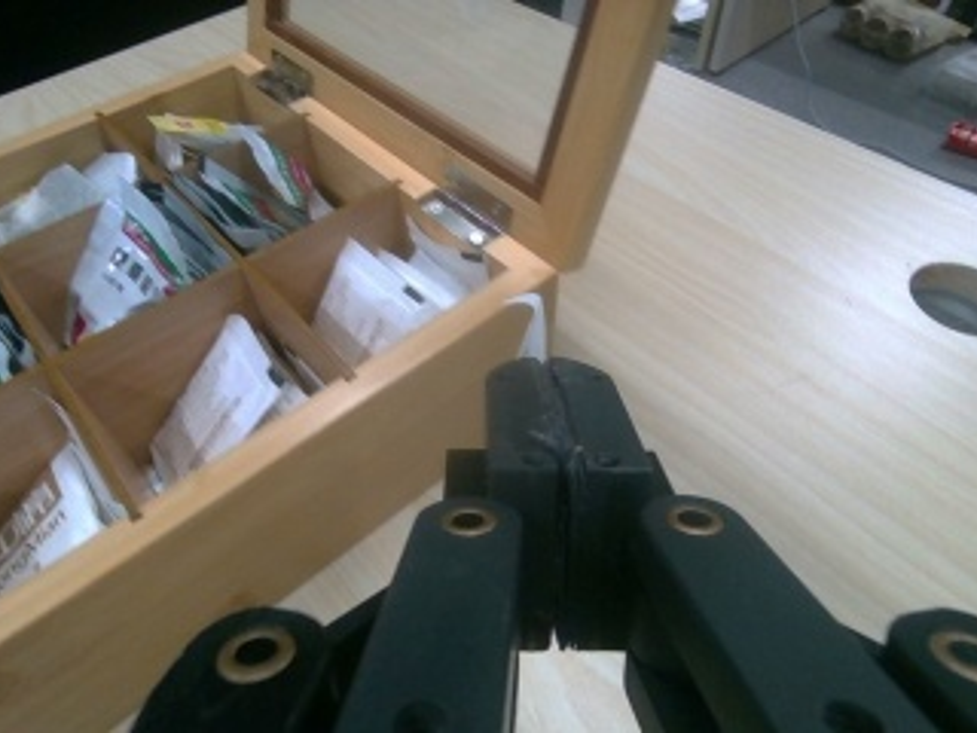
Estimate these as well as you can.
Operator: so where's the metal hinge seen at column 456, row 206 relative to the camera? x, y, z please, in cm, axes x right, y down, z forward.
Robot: (-1.0, -6.2, 25.6)
